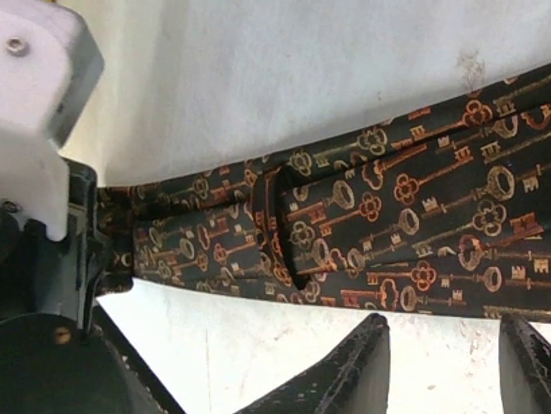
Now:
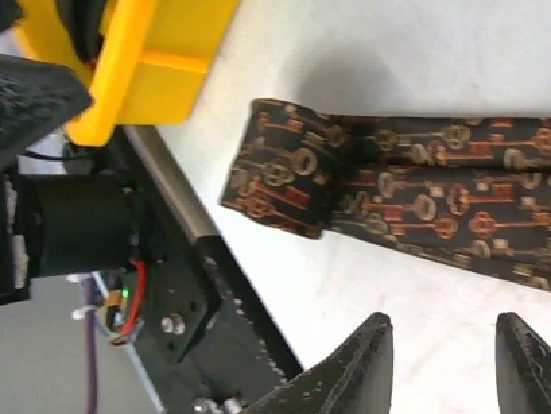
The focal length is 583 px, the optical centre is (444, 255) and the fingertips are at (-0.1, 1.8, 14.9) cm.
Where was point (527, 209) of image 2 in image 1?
[240, 235]
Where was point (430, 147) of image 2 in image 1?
[190, 201]
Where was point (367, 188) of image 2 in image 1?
[146, 242]
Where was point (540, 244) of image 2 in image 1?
[256, 261]
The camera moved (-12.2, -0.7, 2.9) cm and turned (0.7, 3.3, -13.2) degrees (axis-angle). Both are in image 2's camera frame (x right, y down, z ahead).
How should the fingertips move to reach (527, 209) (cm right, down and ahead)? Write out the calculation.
Match in image 1: (240, 235)
Lens distortion: small
Without the rotation = (240, 235) rotated by (-0.7, -3.3, 13.2) degrees = (211, 191)
Disparity in x = 211 - 527 = -316 px
Pixels from centre = 211 - 444 = -233 px
Depth = (focal length × move right - pixels from centre × move ahead) / disparity = (583 × (-12.2) - (-233) × 2.9) / (-316) = (-7112.6 - (-675.7)) / (-316) = -6436.9 / (-316) = 20.4 cm
Right of the camera = (x - centre x) × depth / focal length = (527 - 444) × 20.4 / 583 = 2.9 cm
Down from the camera = (y - centre y) × depth / focal length = (209 - 255) × 20.4 / 583 = -1.6 cm
Offset = (right, down, depth) - fingertips = (2.9, -1.6, 20.4) - (-0.1, 1.8, 14.9) = (3.0, -3.4, 5.5) cm
If I closed now, would that point be between the fingertips? no
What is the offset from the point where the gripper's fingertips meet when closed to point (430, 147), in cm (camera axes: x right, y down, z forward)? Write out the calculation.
Match in image 1: (190, 201)
Lens distortion: small
Without the rotation = (190, 201) rotated by (-0.7, -3.3, 13.2) degrees = (169, 145)
Disparity in x = 169 - 430 = -261 px
Pixels from centre = 169 - 444 = -275 px
Depth = (focal length × move right - pixels from centre × move ahead) / disparity = (583 × (-12.2) - (-275) × 2.9) / (-261) = (-7112.6 - (-797.5)) / (-261) = -6315.1 / (-261) = 24.2 cm
Right of the camera = (x - centre x) × depth / focal length = (430 - 444) × 24.2 / 583 = -0.6 cm
Down from the camera = (y - centre y) × depth / focal length = (147 - 255) × 24.2 / 583 = -4.5 cm
Offset = (right, down, depth) - fingertips = (-0.6, -4.5, 24.2) - (-0.1, 1.8, 14.9) = (-0.5, -6.3, 9.3) cm
If I closed now, would that point be between the fingertips? no
